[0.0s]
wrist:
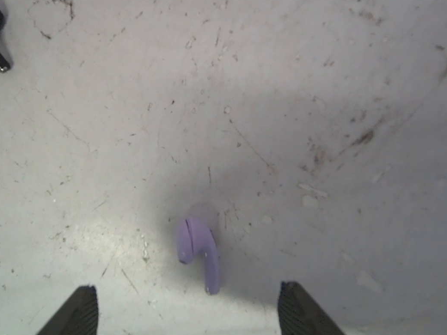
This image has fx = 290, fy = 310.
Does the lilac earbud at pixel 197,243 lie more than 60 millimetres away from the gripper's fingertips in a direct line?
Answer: no
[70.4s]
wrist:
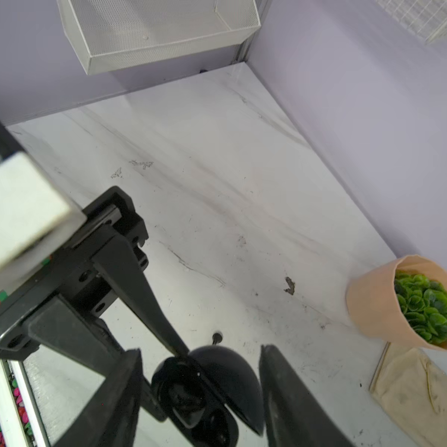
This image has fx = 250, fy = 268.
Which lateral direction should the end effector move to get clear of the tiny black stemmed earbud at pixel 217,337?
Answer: left
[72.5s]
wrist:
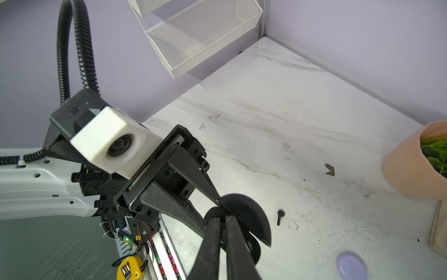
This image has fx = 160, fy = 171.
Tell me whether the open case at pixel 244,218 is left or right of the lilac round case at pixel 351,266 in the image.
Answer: left
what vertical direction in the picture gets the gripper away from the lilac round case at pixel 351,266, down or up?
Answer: up
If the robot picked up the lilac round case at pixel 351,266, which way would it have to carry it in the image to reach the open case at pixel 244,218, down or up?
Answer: up
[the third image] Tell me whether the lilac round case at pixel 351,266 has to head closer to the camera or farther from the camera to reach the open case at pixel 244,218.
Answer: closer
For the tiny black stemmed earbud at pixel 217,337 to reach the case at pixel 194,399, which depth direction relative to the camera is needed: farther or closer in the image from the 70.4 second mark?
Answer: closer
